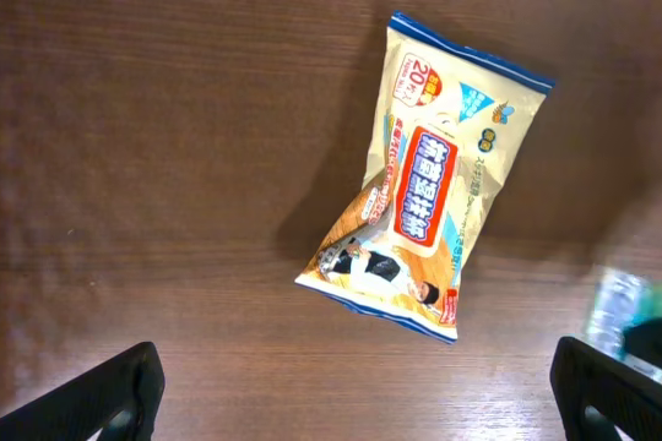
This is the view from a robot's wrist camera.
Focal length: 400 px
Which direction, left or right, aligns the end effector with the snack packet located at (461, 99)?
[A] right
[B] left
[A] right
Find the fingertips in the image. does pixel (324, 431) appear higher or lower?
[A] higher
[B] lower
[B] lower
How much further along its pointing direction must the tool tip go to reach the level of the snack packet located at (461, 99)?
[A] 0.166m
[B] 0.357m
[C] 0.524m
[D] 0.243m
[D] 0.243m
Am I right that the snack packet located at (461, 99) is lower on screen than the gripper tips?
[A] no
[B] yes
[A] no
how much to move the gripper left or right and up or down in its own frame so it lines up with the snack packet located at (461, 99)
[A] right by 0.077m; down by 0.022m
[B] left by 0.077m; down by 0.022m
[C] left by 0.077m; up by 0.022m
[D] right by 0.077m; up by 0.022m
[D] right by 0.077m; up by 0.022m
